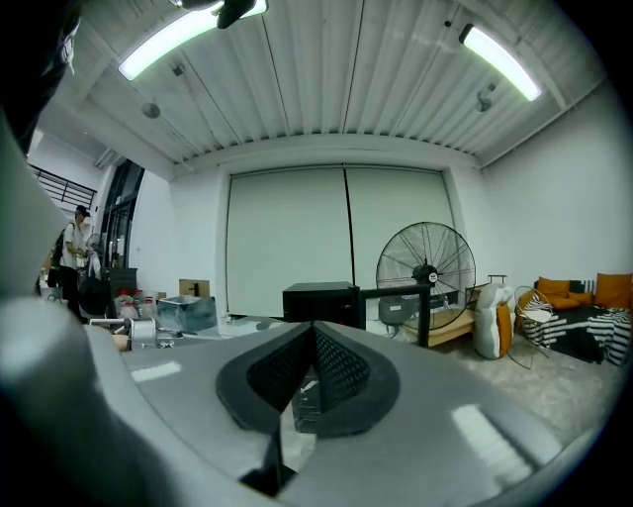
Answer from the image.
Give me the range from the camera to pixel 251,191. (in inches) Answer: 88.7 inches
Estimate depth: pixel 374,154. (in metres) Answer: 2.016 metres
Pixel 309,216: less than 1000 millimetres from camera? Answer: nope
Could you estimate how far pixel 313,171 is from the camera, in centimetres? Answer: 224.1 centimetres
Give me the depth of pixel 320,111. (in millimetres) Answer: 1599 millimetres
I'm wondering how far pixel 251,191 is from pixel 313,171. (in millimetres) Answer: 1046 millimetres
